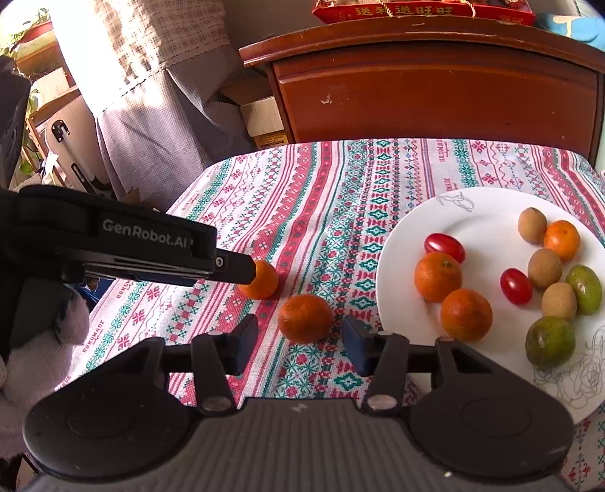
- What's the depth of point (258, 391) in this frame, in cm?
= 15
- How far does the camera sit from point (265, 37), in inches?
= 24
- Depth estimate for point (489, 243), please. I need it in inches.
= 7
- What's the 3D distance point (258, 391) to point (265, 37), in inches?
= 32
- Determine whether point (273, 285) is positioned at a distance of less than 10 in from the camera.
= yes
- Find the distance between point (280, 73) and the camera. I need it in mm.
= 305
